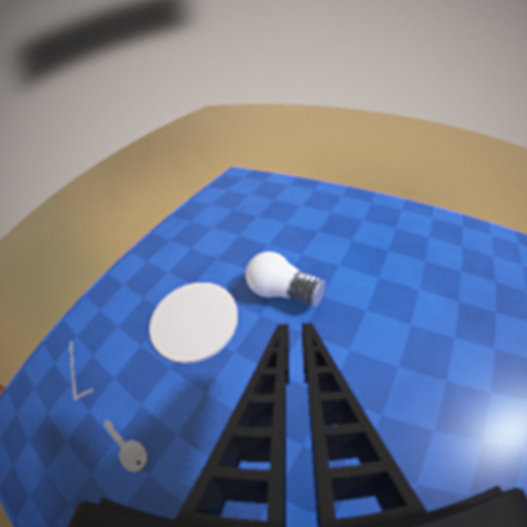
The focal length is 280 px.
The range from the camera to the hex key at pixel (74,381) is 7.7 inches.
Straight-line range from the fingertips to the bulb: 4.2 inches.
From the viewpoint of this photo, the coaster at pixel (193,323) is 9.6 inches away.
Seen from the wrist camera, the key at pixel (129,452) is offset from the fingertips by 5.2 inches to the left.
